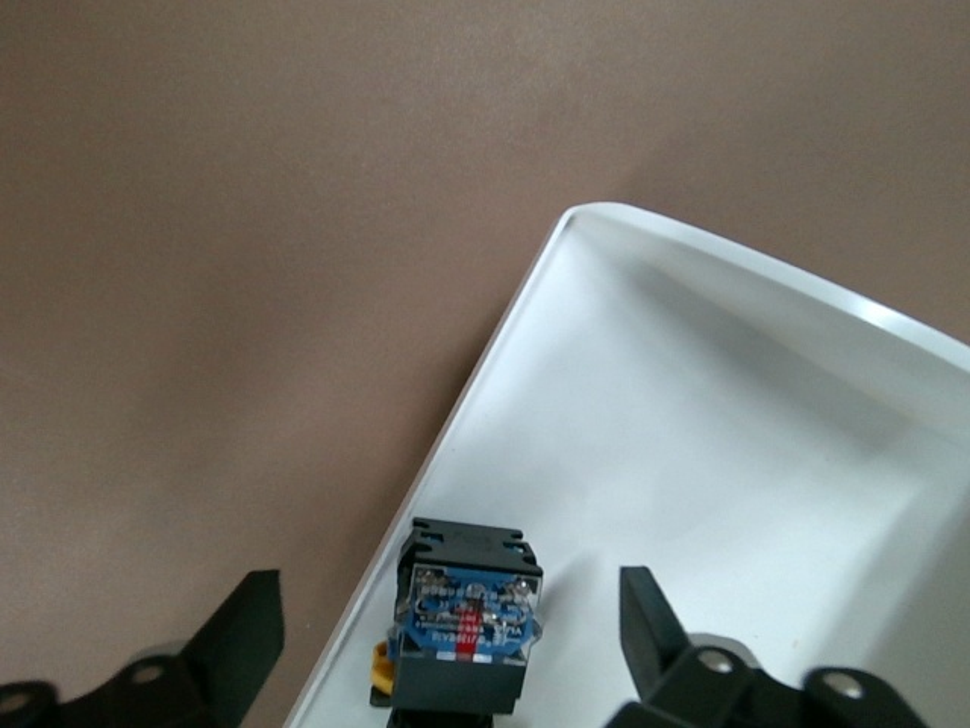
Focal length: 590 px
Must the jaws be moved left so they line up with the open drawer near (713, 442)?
No

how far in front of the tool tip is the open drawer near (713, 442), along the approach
About 15mm

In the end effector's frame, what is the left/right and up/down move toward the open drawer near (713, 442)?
Right by 78mm, then up by 35mm

